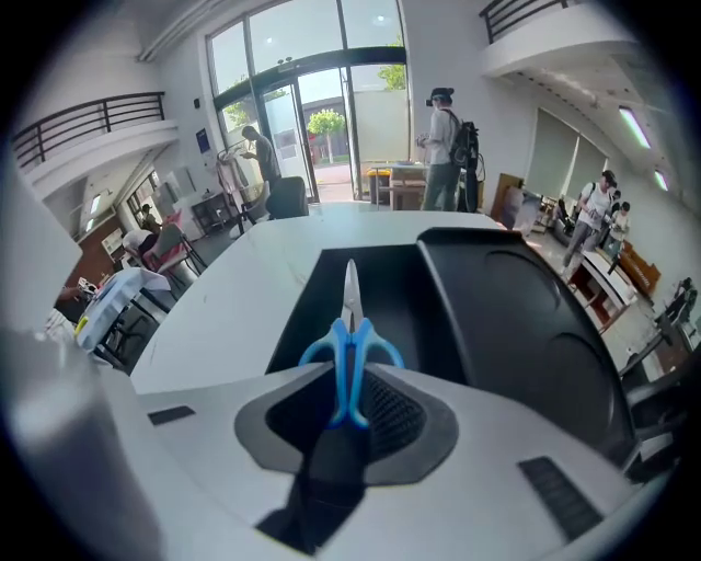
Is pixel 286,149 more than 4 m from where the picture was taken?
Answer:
No
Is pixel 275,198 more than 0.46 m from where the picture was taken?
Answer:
Yes
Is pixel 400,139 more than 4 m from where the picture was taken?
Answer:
No
